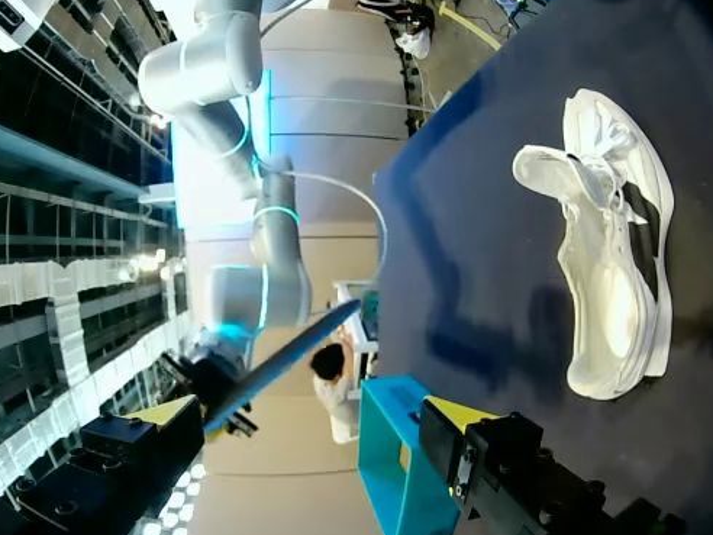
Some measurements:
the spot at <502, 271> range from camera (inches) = 17.8
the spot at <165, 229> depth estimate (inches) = 232.0
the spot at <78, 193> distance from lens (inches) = 134.1
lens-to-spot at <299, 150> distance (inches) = 84.0
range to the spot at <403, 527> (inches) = 16.9
